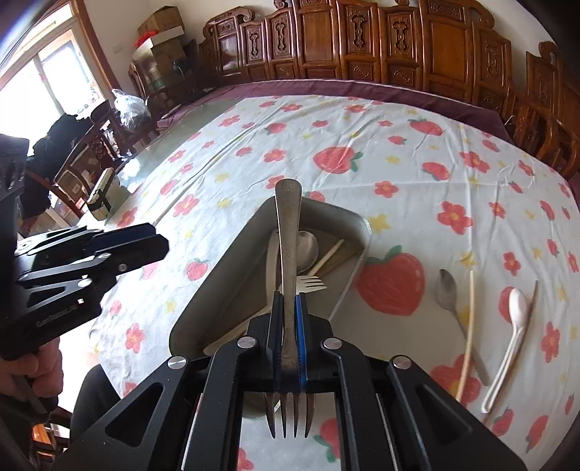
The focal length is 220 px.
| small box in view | yes |
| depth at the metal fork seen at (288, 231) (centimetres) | 14.1 |
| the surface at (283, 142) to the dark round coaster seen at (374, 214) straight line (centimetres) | not in frame |
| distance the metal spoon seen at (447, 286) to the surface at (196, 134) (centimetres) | 68.3 |
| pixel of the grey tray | (250, 231) |
